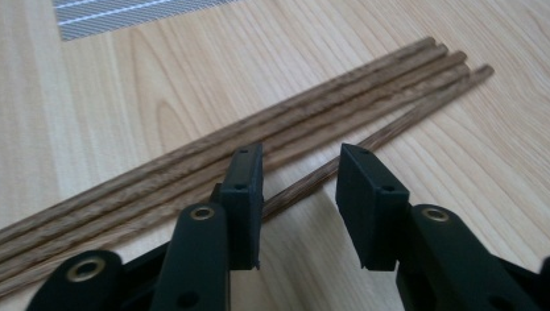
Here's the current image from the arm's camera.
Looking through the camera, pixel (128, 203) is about 107 mm away.
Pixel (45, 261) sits 96 mm from the camera.
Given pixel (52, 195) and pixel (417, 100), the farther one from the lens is pixel (417, 100).
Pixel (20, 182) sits 107 mm from the camera.
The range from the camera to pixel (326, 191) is 117 mm.
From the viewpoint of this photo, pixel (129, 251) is 101 mm away.
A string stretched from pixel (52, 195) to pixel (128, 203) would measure 29 mm.
